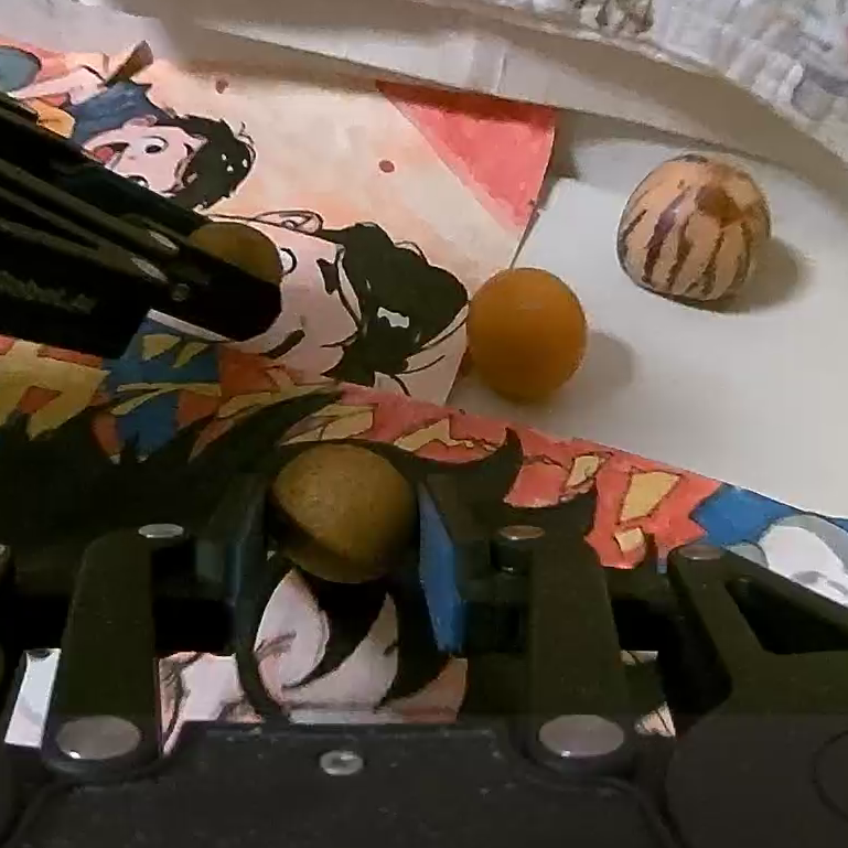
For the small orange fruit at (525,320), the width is 1.3 inches.
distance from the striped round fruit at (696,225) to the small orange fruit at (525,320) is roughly 2.9 inches
